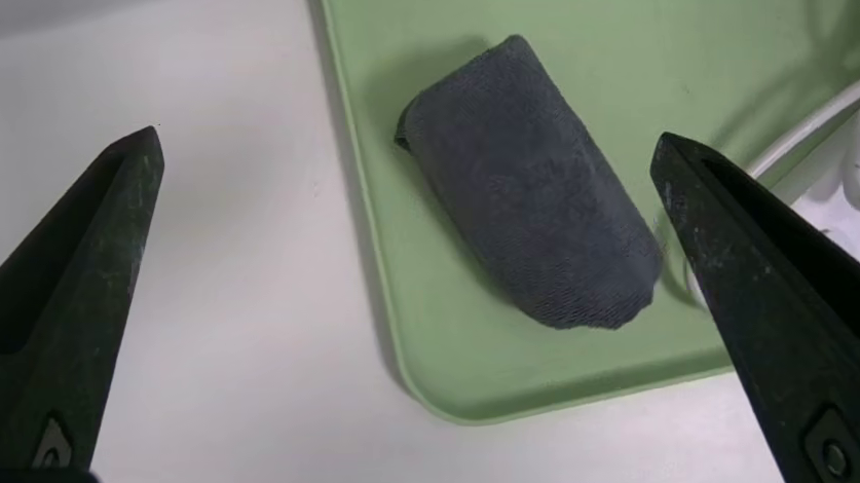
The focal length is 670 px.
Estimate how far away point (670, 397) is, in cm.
29.4
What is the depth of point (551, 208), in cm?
25.4
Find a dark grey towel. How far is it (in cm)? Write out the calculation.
Pixel: (492, 134)
Edges: (450, 74), (622, 325)
Size in the image = sqrt((622 - 450)^2 + (325 - 74)^2) = 304 px
Real size ≈ 11.5 cm
Depth = focal length * real size / size in the image = 670 * 11.5 / 304 = 25.3 cm
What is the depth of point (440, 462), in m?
0.294
